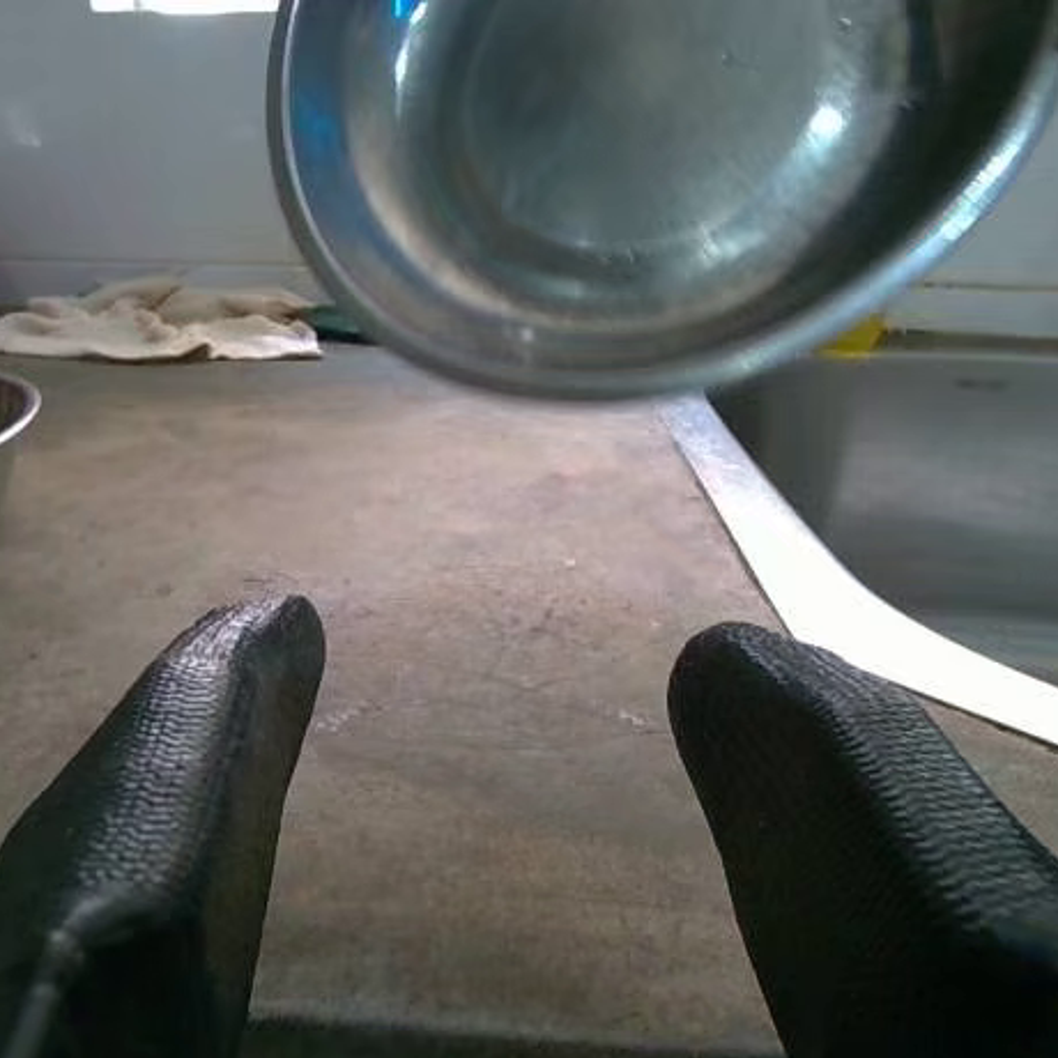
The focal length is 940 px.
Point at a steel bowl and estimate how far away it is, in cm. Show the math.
Pixel: (608, 196)
Edges: (281, 198), (994, 198)
Apparent span = 994 − 281 = 713 px
Real span ≈ 14.1 cm
Depth = focal length × real span ÷ apparent span = 940 × 14.1 ÷ 713 = 18.6 cm
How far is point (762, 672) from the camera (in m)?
0.09
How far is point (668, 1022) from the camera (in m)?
0.12
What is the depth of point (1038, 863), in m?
0.06
